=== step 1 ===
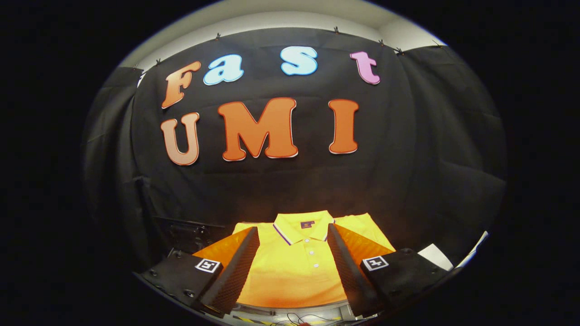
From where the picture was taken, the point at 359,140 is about 29.7 inches away.
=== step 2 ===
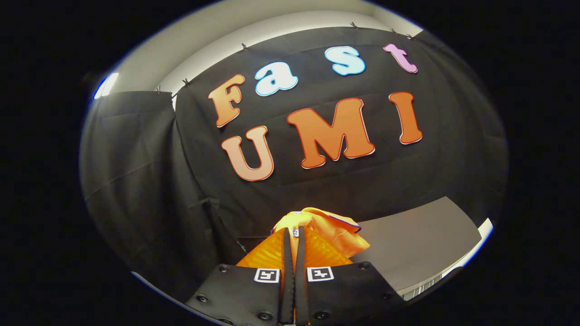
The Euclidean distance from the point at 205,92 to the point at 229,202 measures 35.9 inches.
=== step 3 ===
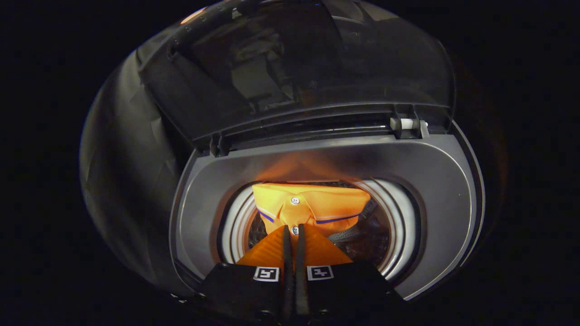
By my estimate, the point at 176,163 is 18.4 inches from the camera.
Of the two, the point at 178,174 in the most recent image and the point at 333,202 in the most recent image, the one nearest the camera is the point at 333,202 in the most recent image.
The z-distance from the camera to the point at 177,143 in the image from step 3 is 18.3 inches.
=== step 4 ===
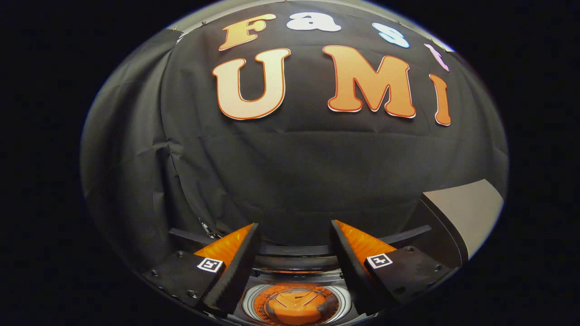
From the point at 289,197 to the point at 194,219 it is 21.6 inches.
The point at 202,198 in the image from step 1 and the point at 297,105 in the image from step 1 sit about 32.2 inches from each other.
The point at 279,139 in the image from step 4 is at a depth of 20.6 inches.
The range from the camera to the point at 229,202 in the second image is 35.7 inches.
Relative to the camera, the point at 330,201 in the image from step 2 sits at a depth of 30.9 inches.
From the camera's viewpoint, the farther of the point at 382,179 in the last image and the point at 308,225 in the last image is the point at 308,225 in the last image.
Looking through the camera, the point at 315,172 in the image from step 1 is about 30.5 inches away.
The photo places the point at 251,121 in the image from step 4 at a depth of 20.0 inches.
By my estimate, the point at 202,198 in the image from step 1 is 29.1 inches from the camera.
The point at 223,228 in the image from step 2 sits 33.4 inches from the camera.
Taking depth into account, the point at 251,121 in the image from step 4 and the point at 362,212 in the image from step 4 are 26.1 inches apart.
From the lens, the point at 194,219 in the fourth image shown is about 23.2 inches away.
